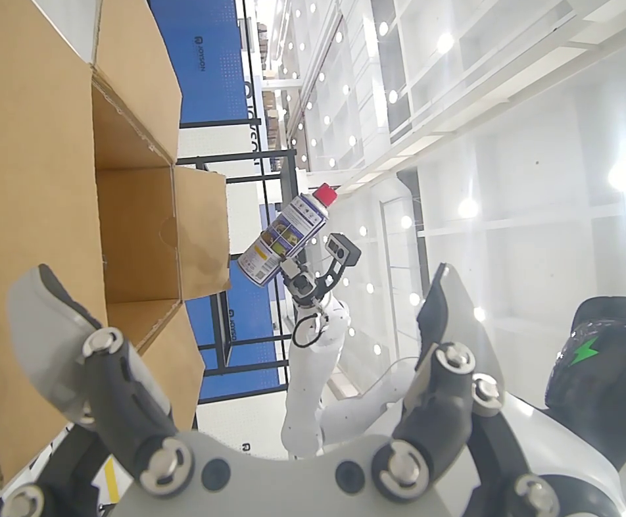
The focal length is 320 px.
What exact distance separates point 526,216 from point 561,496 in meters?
4.58

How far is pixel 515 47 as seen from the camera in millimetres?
3748

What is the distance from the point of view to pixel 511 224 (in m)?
4.26

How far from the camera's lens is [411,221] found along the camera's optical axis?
5519 mm

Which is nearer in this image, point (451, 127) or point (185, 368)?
point (185, 368)

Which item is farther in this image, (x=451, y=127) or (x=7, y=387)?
(x=451, y=127)

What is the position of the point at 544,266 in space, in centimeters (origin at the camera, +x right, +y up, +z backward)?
(285.2, -10.0, -403.8)

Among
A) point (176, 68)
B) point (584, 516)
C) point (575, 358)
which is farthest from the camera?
point (176, 68)

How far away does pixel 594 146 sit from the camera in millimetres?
3598

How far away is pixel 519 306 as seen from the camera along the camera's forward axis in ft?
14.08

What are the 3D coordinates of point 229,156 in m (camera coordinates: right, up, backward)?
(-0.296, 0.365, -1.094)

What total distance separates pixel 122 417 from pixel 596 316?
70.9 cm

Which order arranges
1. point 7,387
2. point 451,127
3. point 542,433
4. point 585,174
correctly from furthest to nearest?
point 451,127
point 585,174
point 542,433
point 7,387

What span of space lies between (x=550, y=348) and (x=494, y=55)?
3.68m

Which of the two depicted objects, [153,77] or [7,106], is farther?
[153,77]

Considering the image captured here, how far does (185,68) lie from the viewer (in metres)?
2.99

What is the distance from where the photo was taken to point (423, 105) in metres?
4.74

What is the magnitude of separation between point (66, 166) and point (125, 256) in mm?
345

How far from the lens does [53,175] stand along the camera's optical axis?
0.511 feet

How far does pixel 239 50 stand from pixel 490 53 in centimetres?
311.7

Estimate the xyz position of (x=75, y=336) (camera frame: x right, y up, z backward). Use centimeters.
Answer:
(-6.5, -2.1, -7.9)

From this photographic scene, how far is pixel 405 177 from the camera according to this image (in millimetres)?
5572

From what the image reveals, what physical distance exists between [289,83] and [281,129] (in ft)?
2.88
